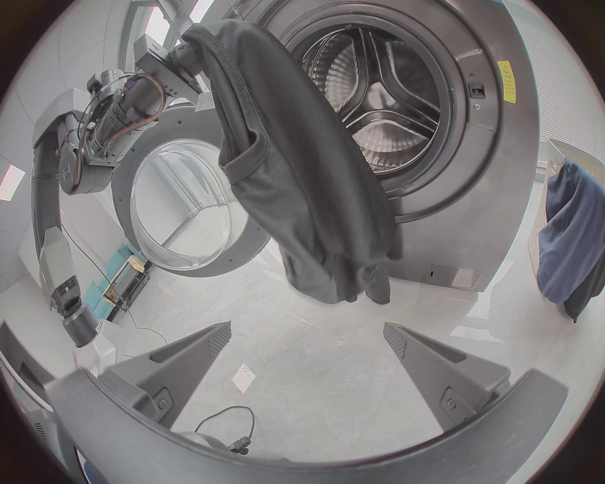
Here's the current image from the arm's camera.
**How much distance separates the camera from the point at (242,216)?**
36.5 centimetres.

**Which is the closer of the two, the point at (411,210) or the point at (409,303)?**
The point at (411,210).

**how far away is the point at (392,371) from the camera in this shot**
29.8 centimetres.

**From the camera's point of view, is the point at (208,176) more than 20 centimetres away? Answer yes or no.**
Yes.

